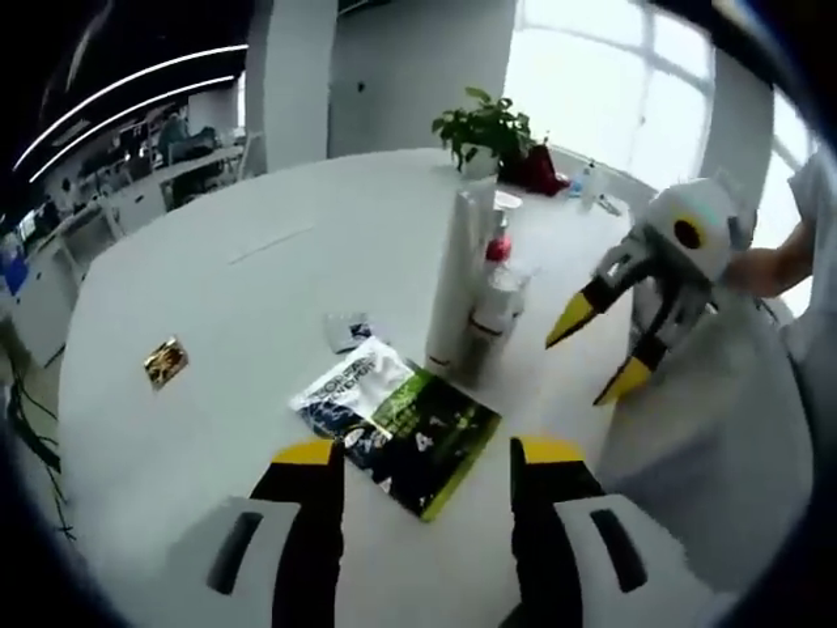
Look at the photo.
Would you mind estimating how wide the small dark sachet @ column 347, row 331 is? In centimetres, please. 5.4 centimetres
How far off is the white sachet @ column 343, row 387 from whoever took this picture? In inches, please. 9.8 inches
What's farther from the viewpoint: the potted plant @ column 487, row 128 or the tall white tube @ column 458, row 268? the potted plant
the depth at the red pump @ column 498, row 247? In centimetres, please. 21.5 centimetres
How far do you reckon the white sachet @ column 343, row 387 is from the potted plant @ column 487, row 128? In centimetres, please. 89.7 centimetres
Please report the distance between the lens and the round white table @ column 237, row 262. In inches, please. 15.3 inches
